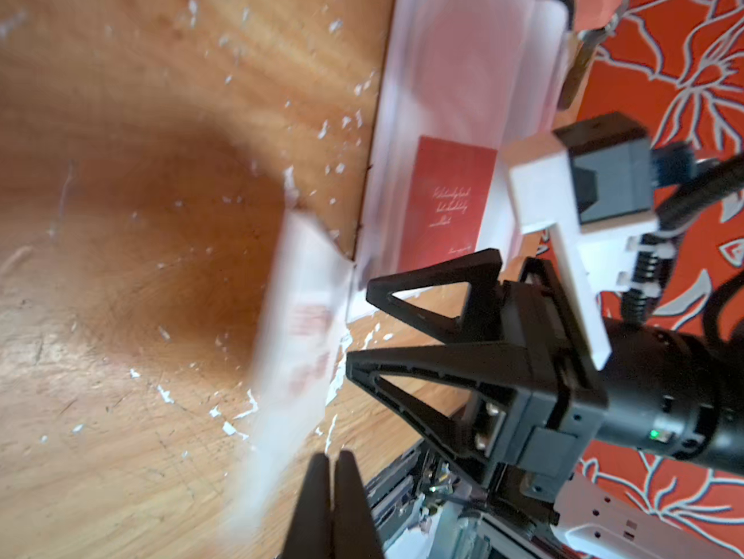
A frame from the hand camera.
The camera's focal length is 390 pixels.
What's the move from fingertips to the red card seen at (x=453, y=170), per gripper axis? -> Head 0.093m right, 0.009m up and 0.225m forward.
